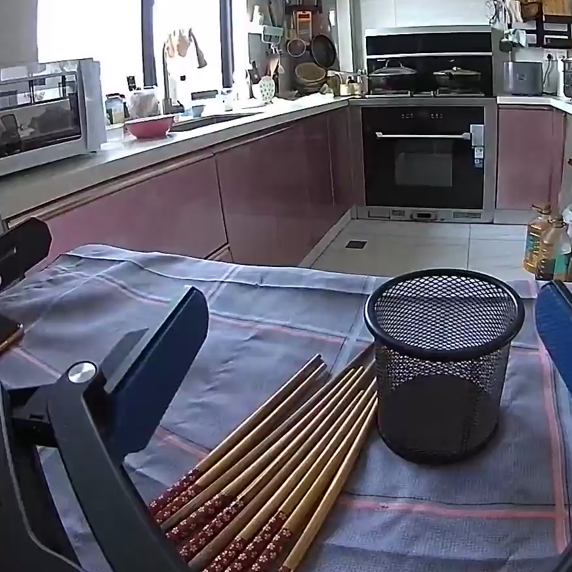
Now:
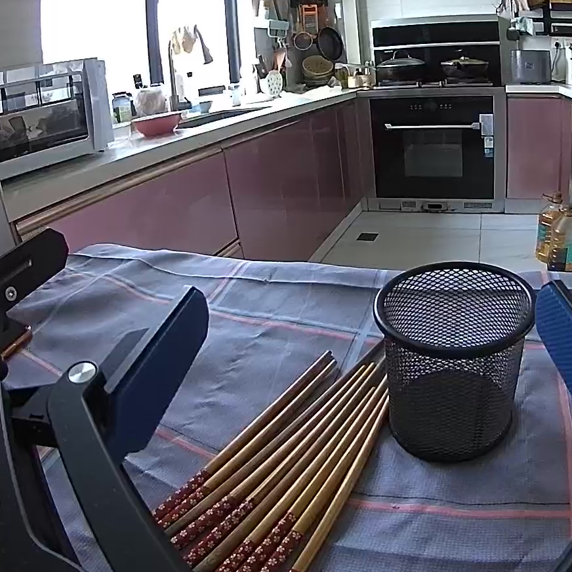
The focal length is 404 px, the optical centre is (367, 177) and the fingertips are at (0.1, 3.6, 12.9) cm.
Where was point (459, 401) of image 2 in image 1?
[446, 404]
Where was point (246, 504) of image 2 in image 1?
[237, 502]
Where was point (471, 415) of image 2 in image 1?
[458, 418]
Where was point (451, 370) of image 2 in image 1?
[439, 374]
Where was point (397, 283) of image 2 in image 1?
[387, 288]
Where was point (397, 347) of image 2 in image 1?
[388, 350]
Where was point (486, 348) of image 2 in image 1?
[473, 353]
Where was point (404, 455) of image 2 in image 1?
[392, 456]
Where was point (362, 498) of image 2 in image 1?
[352, 498]
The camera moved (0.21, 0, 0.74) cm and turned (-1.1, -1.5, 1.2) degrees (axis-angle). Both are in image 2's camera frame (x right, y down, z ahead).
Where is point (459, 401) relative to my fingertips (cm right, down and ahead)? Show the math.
In image 1: (446, 404)
Lens distortion: too large to triangulate
Estimated depth ≈ 18.2 cm
Right of the camera ≈ 4.7 cm
Down from the camera ≈ 11.5 cm
Offset = (right, down, depth) - fingertips = (4.7, 11.5, 18.2) - (0.1, 3.6, 12.9) = (4.6, 7.9, 5.3) cm
Is that point where the fingertips would close? no
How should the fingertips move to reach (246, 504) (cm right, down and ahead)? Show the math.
In image 1: (237, 502)
Lens distortion: large, but it mostly cancels out here
With the camera's turn undone = (237, 502) rotated by (1.1, 1.5, -1.2) degrees = (257, 489)
Parallax in y = 489 - 504 = -15 px
Pixels from centre = 489 - 177 = 312 px
Depth = (focal length * move down - pixels from centre * move ahead) / parallax = (404 * 0 - 312 * 0.74) / (-15) = (0 - 230.88) / (-15) = -230.88 / (-15) = 15.4 cm
Right of the camera ≈ -6.4 cm
Down from the camera ≈ 17.3 cm
Offset = (right, down, depth) - fingertips = (-6.4, 17.3, 15.4) - (0.1, 3.6, 12.9) = (-6.5, 13.7, 2.5) cm
Is that point where the fingertips would close? no
